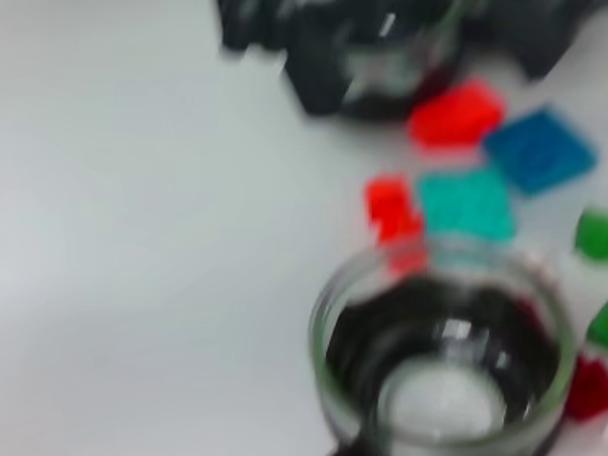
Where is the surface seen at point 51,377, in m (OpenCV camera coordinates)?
(-0.091, 0.054, 0.356)

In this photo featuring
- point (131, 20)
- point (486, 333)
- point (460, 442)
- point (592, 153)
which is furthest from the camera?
point (131, 20)

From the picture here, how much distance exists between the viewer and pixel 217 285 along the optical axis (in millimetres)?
374

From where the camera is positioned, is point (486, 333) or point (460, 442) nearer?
point (460, 442)

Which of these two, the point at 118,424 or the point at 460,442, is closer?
the point at 460,442

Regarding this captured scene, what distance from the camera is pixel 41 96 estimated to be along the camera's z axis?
454 mm

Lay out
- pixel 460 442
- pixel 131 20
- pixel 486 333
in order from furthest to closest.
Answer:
pixel 131 20
pixel 486 333
pixel 460 442

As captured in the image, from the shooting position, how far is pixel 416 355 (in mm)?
344

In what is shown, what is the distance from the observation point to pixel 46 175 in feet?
1.380

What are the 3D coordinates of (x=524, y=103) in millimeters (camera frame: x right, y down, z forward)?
(91, -52, 419)

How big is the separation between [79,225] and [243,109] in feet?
0.295

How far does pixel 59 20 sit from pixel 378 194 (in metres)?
0.212

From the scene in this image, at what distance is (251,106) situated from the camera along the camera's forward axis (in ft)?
1.427

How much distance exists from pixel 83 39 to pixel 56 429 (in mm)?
213

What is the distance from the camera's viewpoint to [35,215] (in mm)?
406

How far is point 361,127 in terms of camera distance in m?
0.419

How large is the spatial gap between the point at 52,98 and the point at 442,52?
0.598ft

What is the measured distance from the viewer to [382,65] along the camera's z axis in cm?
38.4

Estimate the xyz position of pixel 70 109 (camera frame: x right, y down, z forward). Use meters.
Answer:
(-0.107, -0.054, 0.446)

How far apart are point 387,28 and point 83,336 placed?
0.182 meters

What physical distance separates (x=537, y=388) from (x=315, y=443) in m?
0.073

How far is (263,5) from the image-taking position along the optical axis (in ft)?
1.065
